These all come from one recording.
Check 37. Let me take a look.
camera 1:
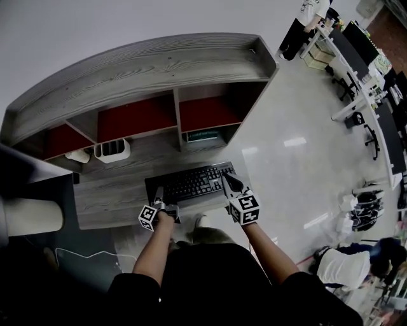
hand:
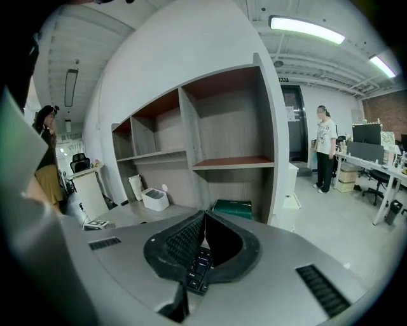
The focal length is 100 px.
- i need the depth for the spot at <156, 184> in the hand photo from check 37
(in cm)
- Depth: 61.1cm.
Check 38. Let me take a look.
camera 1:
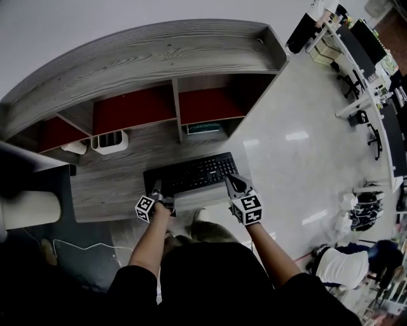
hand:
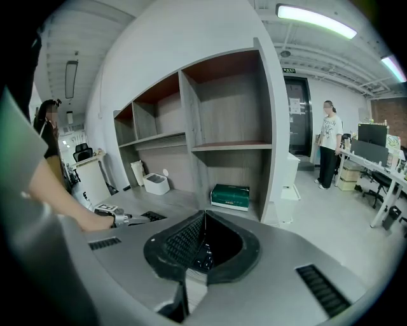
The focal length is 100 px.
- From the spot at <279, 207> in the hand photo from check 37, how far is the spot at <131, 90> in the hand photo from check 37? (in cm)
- 121.3cm
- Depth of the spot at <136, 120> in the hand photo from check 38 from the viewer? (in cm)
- Roughly 40.5cm.
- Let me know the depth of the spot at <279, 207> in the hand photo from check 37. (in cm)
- That's 34.9cm.
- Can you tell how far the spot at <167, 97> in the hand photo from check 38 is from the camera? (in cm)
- The spot at <167, 97> in the hand photo from check 38 sits about 43.3cm away.
